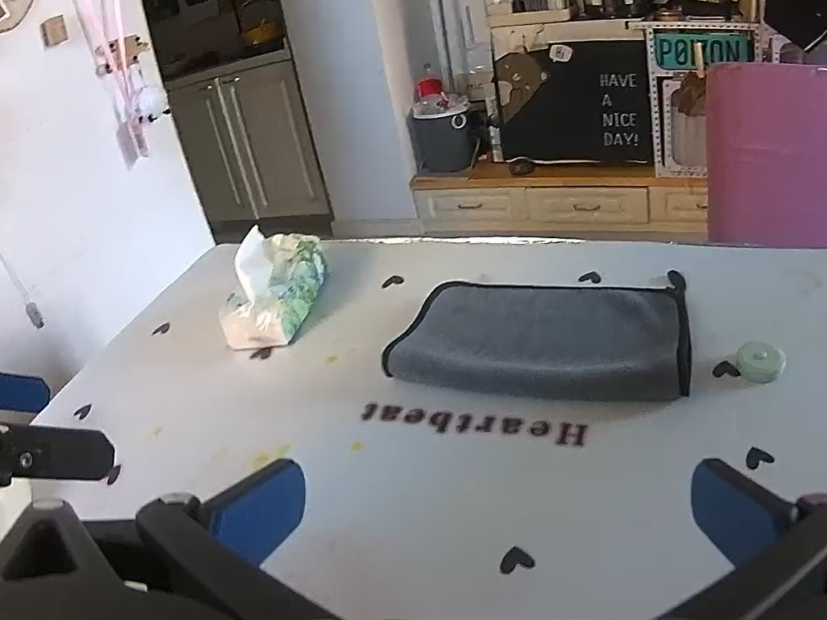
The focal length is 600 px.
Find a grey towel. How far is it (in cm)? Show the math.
Location: (514, 340)
Edges: (386, 349), (689, 335)
Apparent size = √((689 − 386)² + (349 − 335)²) = 303 px
Physical size ≈ 30.5 cm
Distance from the camera = focal length × physical size / apparent size = 600 × 30.5 / 303 = 60.4 cm
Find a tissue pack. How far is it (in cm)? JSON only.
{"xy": [278, 271], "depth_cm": 71.8}
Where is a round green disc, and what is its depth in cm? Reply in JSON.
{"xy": [760, 362], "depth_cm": 53.3}
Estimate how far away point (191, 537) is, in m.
0.07
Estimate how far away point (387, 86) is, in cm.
225.8
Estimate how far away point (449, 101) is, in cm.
239.1
